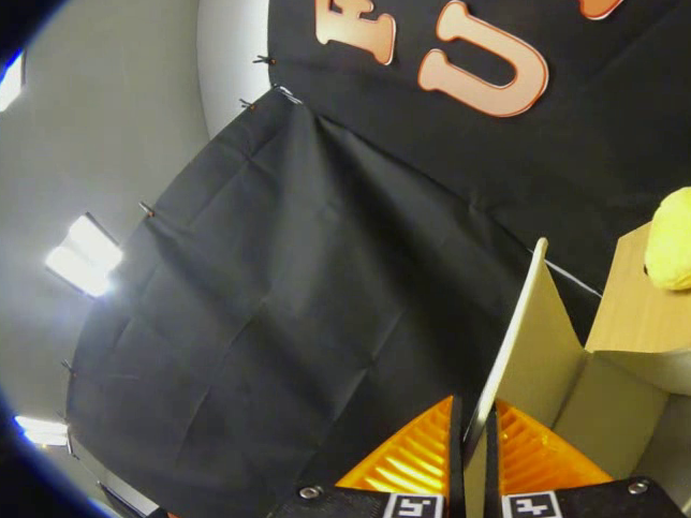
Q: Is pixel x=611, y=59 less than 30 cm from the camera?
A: nope
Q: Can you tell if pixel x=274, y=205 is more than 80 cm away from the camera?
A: yep
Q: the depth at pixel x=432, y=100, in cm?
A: That's 83.4 cm.
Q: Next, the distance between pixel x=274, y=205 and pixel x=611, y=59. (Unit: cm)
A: The distance is about 108.1 cm.
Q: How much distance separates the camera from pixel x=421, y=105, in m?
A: 0.886 m, roughly.
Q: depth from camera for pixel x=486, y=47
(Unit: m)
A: 0.578 m from the camera.
